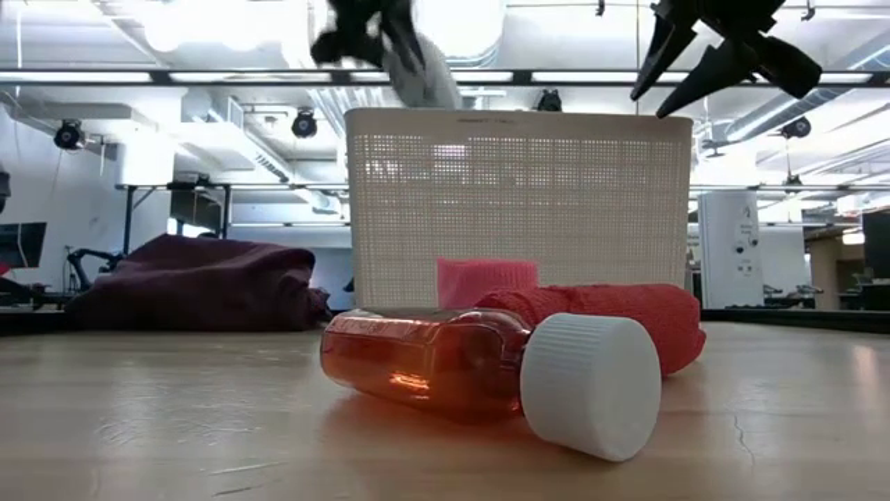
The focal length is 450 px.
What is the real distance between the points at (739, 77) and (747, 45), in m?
0.03
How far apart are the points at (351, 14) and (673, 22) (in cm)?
36.0
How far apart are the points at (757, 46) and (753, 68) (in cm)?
1.9
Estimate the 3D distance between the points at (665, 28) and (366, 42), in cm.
32.8
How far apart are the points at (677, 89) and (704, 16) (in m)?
0.06
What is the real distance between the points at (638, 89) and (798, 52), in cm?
11.8
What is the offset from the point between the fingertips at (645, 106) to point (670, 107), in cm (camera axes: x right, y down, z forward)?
1.8, 0.5, -1.0
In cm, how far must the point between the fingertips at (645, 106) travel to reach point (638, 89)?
2.4
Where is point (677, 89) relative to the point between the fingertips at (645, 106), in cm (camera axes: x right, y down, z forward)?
2.6, -1.3, -0.8
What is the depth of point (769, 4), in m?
0.34
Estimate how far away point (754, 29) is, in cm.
36.3
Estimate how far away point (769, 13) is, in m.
0.35
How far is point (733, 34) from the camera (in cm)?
37.7
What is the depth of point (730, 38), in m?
0.38
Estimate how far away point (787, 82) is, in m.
0.37
